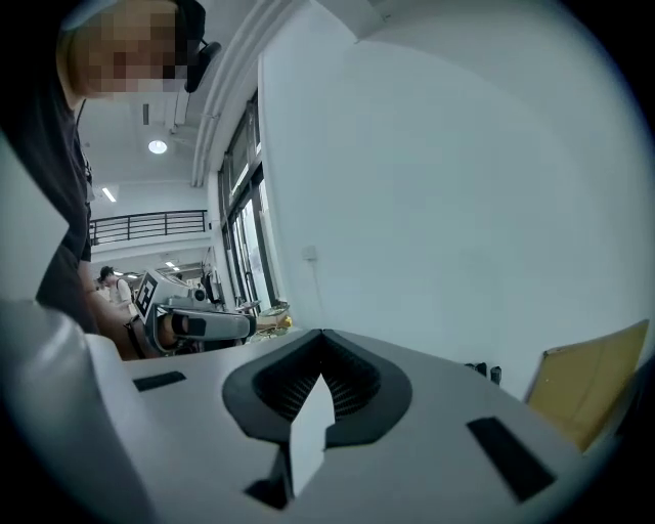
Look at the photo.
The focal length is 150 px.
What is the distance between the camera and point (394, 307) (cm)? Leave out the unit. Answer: 60.1
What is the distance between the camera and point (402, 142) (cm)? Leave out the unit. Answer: 46.6
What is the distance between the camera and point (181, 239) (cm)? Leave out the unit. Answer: 384.9
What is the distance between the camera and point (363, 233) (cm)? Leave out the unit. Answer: 65.9
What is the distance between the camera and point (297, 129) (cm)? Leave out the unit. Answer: 85.1
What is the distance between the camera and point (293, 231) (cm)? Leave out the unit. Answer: 102.3
